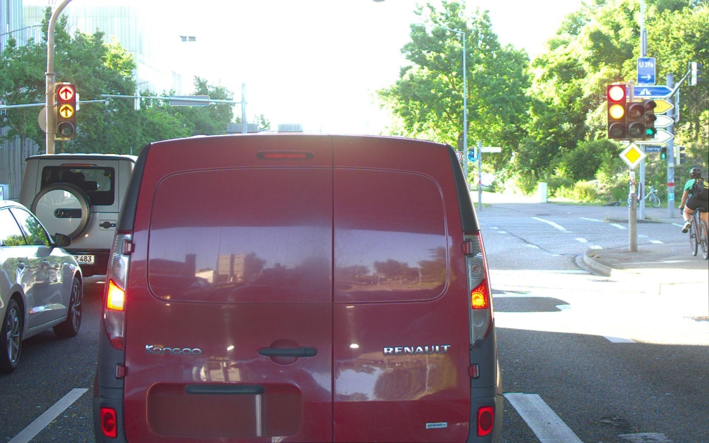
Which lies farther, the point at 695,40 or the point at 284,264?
the point at 695,40

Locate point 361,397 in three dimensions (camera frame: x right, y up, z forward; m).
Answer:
(0.04, -0.72, 5.07)

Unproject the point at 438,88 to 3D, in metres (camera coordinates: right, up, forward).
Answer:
(4.93, 7.32, 72.25)

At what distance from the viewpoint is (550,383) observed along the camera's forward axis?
10.1 metres

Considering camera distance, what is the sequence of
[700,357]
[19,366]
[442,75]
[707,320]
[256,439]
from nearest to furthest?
[256,439], [19,366], [700,357], [707,320], [442,75]

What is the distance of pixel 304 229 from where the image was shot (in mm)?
5092

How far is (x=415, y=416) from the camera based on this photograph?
16.7ft

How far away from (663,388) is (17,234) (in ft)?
18.0

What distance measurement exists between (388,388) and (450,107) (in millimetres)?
68494

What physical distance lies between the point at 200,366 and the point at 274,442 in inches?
16.6

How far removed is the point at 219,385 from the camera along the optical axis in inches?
200

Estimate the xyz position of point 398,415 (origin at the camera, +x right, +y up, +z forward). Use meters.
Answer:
(0.19, -0.79, 5.08)

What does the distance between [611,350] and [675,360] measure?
30.1 inches

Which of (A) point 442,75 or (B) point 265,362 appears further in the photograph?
(A) point 442,75

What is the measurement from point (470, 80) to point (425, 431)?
2784 inches

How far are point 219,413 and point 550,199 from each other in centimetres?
6772

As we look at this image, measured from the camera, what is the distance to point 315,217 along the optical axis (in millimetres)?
5112

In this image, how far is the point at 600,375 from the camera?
10.6 meters

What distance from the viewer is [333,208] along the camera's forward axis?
5.13m

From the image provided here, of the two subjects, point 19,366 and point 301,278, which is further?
point 19,366

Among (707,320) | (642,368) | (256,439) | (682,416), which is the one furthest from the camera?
(707,320)

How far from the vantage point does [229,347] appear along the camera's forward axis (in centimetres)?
507

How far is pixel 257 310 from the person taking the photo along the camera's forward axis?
200 inches
